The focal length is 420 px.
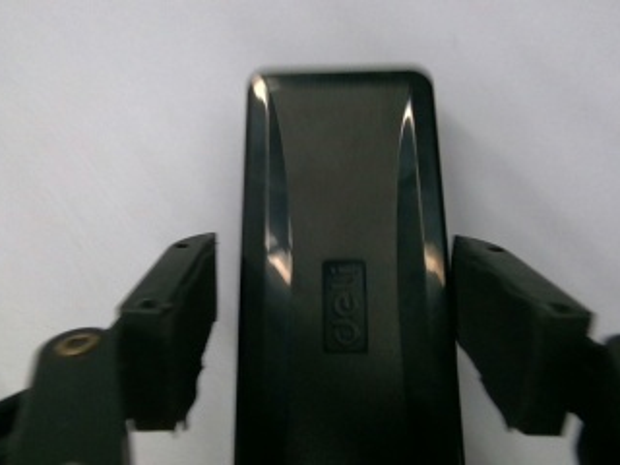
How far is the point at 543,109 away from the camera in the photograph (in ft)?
0.466

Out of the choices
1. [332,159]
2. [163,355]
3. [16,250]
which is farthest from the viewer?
[16,250]

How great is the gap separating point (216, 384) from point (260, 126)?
0.072 m

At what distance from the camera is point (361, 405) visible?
0.242 ft

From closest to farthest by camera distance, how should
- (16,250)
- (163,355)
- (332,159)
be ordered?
(163,355)
(332,159)
(16,250)

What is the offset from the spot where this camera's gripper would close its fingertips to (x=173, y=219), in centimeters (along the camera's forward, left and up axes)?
(1.8, 4.6, 1.0)

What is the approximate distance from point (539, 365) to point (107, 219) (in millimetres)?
121

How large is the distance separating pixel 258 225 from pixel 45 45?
124 millimetres

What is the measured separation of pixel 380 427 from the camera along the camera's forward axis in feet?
0.240

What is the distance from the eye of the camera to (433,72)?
5.68 inches

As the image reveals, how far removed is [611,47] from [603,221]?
2.48 inches

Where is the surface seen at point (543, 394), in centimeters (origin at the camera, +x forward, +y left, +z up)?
(6.5, -3.5, -2.4)

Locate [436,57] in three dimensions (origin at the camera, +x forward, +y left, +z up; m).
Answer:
(0.146, -0.043, 0.060)

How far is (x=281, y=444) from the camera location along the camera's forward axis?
7.4 cm

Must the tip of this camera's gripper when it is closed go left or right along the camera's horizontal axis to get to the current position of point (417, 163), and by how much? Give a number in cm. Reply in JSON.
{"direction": "right", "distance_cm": 1.8}

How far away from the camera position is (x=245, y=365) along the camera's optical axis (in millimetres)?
76

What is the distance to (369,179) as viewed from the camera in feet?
0.276

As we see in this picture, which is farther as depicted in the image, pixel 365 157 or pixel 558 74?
pixel 558 74

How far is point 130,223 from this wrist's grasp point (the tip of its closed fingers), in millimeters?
63

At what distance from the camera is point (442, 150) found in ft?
0.452

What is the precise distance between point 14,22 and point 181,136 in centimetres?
8.0

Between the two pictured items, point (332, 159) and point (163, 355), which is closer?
point (163, 355)

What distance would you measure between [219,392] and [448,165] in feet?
0.323

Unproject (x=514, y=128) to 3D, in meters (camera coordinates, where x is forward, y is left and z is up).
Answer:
(0.140, -0.067, 0.034)

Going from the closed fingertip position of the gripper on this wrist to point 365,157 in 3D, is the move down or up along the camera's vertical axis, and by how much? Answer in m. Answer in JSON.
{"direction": "up", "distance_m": 0.021}

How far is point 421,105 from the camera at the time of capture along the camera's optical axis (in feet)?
0.292
